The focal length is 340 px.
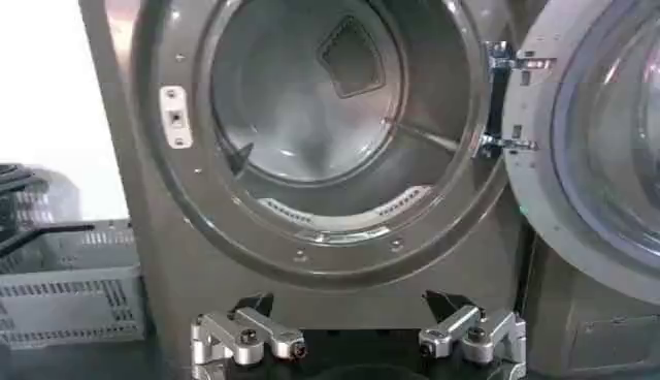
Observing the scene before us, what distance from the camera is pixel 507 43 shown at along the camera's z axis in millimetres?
320

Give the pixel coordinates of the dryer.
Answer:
(330, 134)

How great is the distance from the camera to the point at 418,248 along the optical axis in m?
0.38

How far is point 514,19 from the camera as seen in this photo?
316 mm
